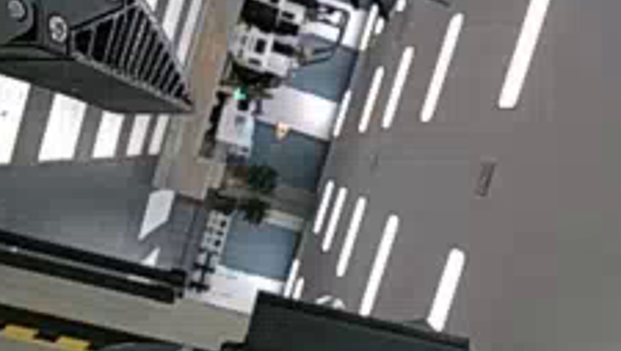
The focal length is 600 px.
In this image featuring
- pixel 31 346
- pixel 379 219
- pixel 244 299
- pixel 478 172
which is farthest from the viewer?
pixel 244 299

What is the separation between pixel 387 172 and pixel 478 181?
3.126 m

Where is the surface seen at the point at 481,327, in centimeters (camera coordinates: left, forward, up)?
(-107.9, 360.4, -95.8)

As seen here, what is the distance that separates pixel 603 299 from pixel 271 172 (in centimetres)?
741.4

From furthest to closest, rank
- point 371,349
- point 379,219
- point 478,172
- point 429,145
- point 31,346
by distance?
1. point 379,219
2. point 429,145
3. point 478,172
4. point 31,346
5. point 371,349

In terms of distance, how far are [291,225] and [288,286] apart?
3.267 feet

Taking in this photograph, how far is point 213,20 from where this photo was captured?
22.310 ft

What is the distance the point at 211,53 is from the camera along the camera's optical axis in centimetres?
681.1

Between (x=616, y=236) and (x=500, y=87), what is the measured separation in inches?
86.84

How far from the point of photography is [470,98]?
518.9 centimetres

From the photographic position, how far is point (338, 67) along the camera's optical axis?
32.550ft

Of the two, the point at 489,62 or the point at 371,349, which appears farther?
the point at 489,62

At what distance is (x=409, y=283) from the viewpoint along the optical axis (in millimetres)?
5323

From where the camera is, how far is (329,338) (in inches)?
68.82

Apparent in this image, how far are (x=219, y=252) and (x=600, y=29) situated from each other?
729.0 centimetres

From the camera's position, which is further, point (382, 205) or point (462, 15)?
point (382, 205)

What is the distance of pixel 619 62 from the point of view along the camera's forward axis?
296.9 cm

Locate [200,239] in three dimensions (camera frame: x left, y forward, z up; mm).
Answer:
(1667, 9495, -998)

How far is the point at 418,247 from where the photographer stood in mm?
5394

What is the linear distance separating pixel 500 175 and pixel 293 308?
264.5cm

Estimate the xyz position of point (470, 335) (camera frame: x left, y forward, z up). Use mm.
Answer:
(-1040, 3721, -1041)

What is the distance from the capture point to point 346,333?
176.5cm
